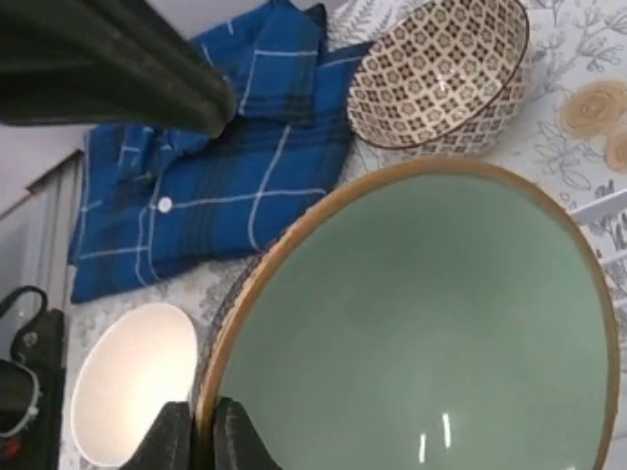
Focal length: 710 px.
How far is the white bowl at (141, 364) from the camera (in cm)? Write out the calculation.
Physical size ~ 11.4 cm
Opposite edges: (74, 439), (188, 321)
Size in pixels = sqrt((188 - 74)**2 + (439 - 321)**2) = 164 px
Depth = focal length * physical size / size in pixels = 710 * 11.4 / 164 = 49.4 cm
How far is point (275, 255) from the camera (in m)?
0.14
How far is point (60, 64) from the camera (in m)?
0.19
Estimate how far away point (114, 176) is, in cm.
70.5
